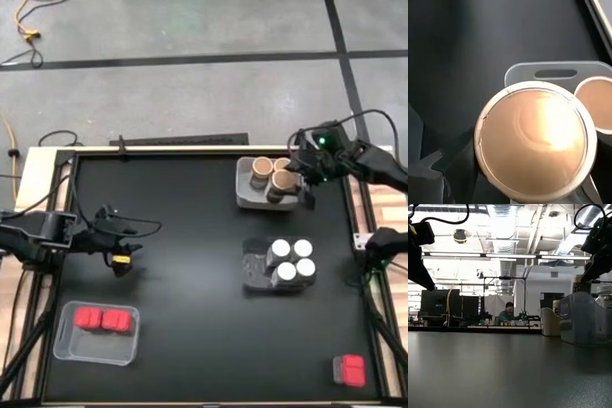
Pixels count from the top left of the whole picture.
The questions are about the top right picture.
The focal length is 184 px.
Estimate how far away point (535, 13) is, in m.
0.395
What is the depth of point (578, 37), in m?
0.369
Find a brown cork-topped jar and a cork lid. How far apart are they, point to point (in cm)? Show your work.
Brown cork-topped jar: pixel (535, 139), depth ≈ 8.9 cm
Cork lid: pixel (487, 169), depth ≈ 8.6 cm
Offset across the image ≈ 2.7 cm
Depth offset = 8.9 - 8.6 = 0.3 cm
Total distance = √(offset across the image² + depth offset²) = √(2.7² + 0.3²) = 2.7 cm
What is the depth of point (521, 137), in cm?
9.0
